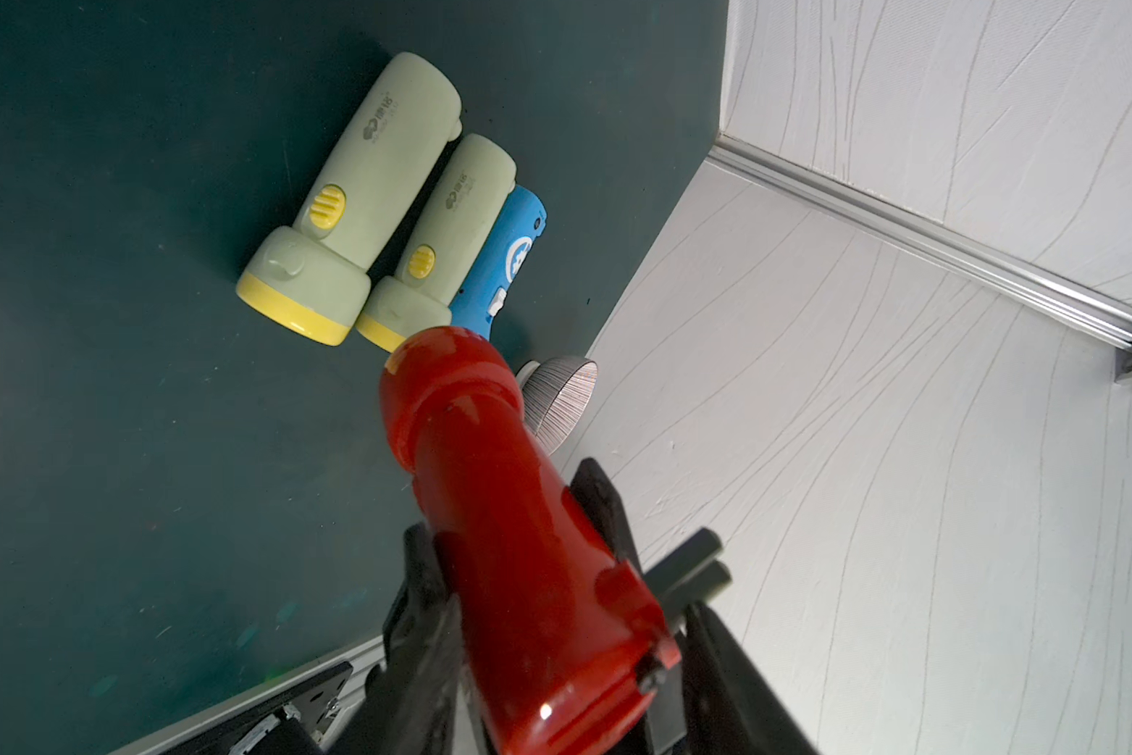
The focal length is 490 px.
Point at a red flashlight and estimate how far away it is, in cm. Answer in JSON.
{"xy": [565, 630], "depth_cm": 9.0}
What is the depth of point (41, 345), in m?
0.16
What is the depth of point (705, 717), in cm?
8.2
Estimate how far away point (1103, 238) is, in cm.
50.7
